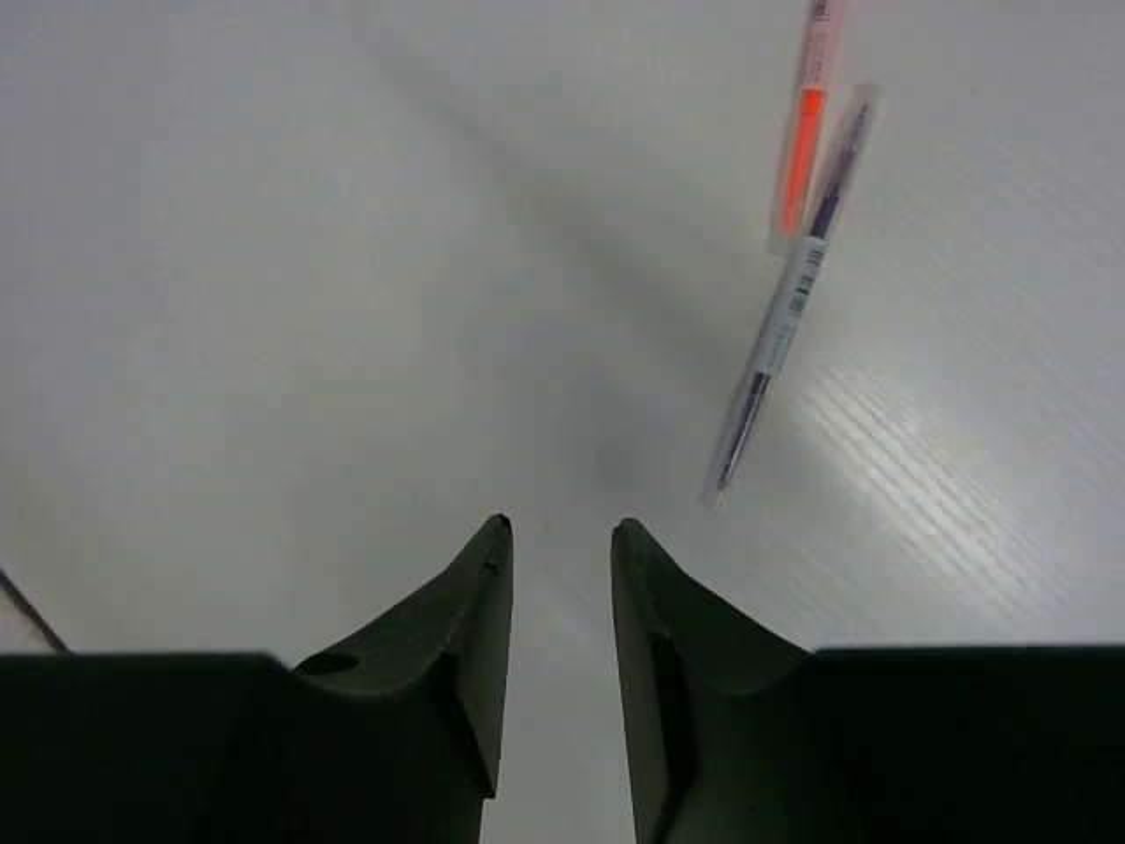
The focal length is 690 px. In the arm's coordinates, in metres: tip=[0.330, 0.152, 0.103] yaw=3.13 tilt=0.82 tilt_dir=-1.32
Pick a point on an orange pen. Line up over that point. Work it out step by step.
Orange pen: at (830, 30)
Going straight down, the gripper lands at: (649, 466)
Offset right in the picture ≈ 0.062 m
Offset up in the picture ≈ 0.148 m
Picture right, in the arm's axes = (cos(yaw), sin(yaw)) = (cos(3.13), sin(3.13)) = (-1.000, 0.012)
Picture up, in the arm's axes = (-sin(yaw), cos(yaw)) = (-0.012, -1.000)
Move = offset right · picture right + offset up · picture up = 0.062 · (-1.000, 0.012) + 0.148 · (-0.012, -1.000) = (-0.064, -0.147) m
Target = tip + move = (0.330, 0.152) + (-0.064, -0.147) = (0.266, 0.005) m
Length of the move = √((-0.064)² + (-0.147)²) = 0.160 m
Lined up already (within 0.02 m)? 0.160 ≥ 0.02, so no
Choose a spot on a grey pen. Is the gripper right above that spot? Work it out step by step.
Grey pen: at (795, 289)
Going straight down, the gripper lands at: (649, 466)
Offset right in the picture ≈ 0.051 m
Offset up in the picture ≈ 0.064 m
Picture right, in the arm's axes = (cos(yaw), sin(yaw)) = (cos(3.13), sin(3.13)) = (-1.000, 0.012)
Picture up, in the arm's axes = (-sin(yaw), cos(yaw)) = (-0.012, -1.000)
Move = offset right · picture right + offset up · picture up = 0.051 · (-1.000, 0.012) + 0.064 · (-0.012, -1.000) = (-0.052, -0.063) m
Target = tip + move = (0.330, 0.152) + (-0.052, -0.063) = (0.278, 0.089) m
Length of the move = √((-0.052)² + (-0.063)²) = 0.082 m
Lined up (within 0.02 m)? 0.082 ≥ 0.02, so no
